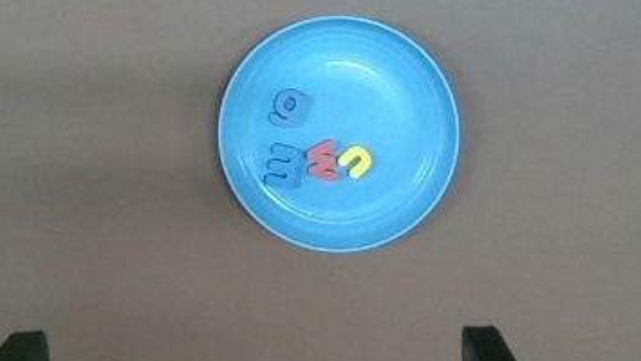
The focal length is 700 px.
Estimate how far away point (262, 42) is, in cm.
56.2
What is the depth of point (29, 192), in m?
0.61
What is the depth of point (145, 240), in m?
0.61
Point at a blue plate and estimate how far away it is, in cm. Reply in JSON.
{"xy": [338, 112], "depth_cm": 58.6}
